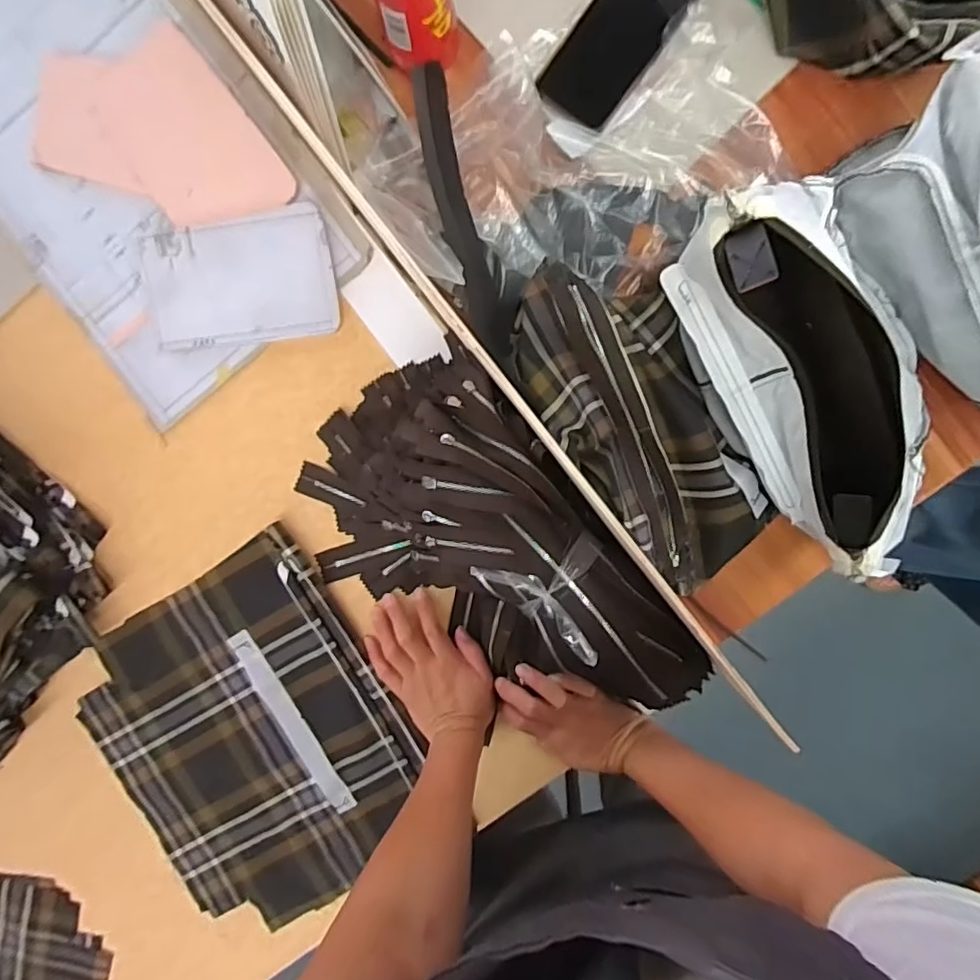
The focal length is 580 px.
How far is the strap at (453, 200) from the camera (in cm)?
49.2
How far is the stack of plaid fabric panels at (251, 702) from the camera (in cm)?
60.6
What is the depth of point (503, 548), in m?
0.470
